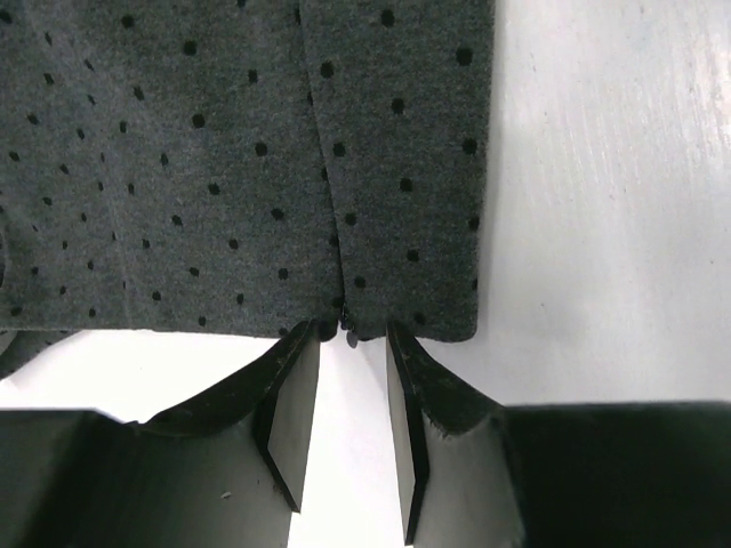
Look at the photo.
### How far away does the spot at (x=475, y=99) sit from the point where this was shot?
Roughly 11.9 cm

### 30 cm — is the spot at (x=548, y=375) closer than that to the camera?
Yep

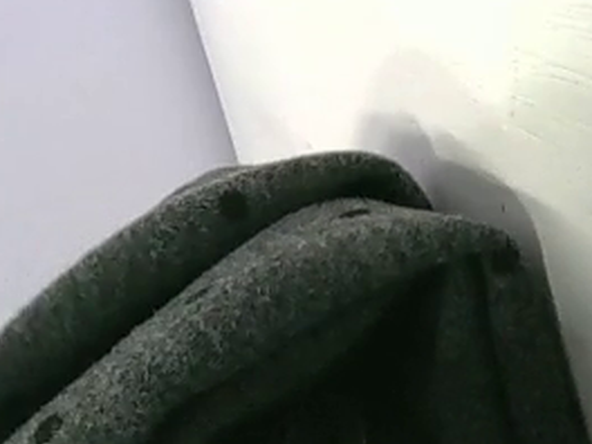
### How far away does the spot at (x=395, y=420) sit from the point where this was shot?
Roughly 11.0 cm

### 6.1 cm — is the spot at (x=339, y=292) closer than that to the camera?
Nope

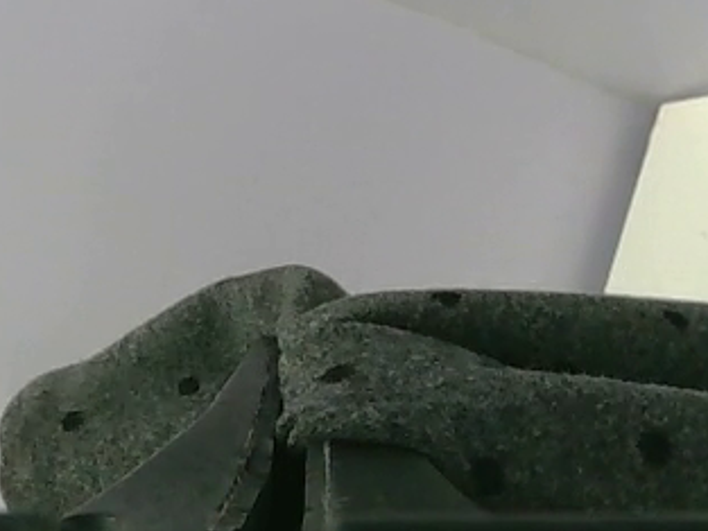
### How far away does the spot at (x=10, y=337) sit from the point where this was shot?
Roughly 72.3 cm

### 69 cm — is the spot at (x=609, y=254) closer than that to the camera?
Nope

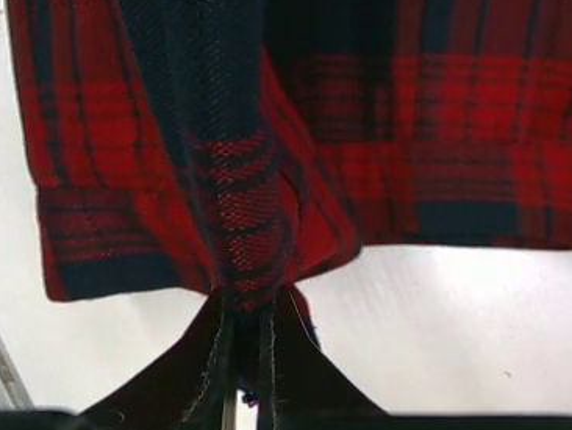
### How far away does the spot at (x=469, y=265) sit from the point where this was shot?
Roughly 28.2 cm

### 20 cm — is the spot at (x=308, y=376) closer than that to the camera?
Yep

